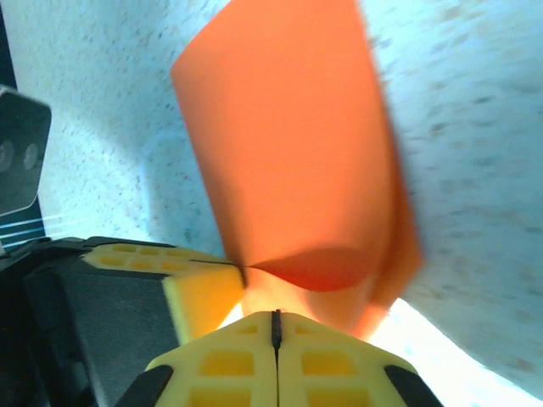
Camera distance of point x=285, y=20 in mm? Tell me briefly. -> Looks like 104 mm.
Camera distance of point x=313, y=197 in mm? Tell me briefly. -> Looks like 112 mm.
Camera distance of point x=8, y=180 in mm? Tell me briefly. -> Looks like 118 mm.
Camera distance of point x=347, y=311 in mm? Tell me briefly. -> Looks like 111 mm.
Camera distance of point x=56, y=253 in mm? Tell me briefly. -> Looks like 134 mm.
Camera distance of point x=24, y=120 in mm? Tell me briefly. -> Looks like 120 mm.
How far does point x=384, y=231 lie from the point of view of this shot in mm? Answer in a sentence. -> Its depth is about 95 mm.
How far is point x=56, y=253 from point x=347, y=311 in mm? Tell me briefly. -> About 117 mm.
